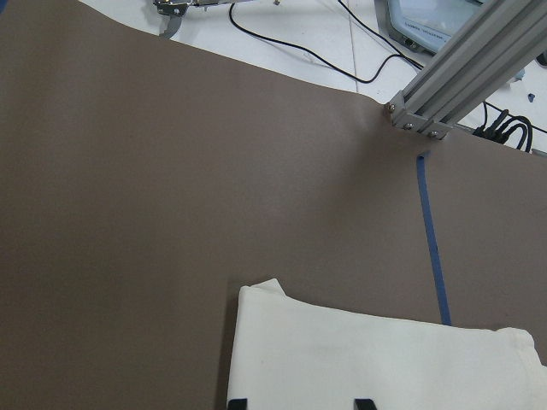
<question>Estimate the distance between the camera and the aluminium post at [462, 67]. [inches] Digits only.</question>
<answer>13.9</answer>
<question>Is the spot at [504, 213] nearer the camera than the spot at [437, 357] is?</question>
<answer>nope</answer>
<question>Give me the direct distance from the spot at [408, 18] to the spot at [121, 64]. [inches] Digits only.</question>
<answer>22.3</answer>
